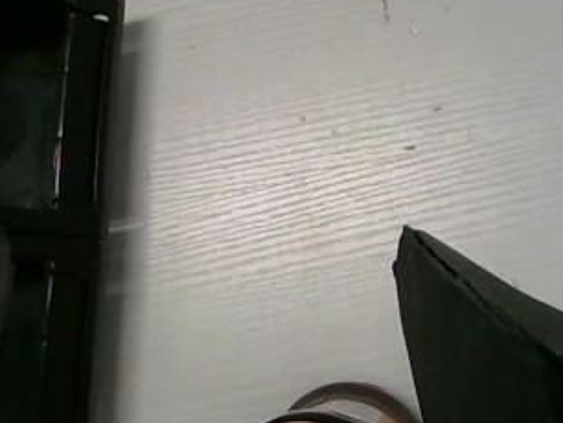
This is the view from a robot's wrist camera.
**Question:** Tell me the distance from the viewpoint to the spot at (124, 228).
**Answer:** 0.354 m

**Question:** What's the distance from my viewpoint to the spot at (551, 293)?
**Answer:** 0.313 m

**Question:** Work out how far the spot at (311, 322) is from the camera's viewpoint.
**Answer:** 0.331 m

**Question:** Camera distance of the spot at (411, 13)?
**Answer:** 0.340 m

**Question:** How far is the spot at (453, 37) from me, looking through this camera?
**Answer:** 0.335 m

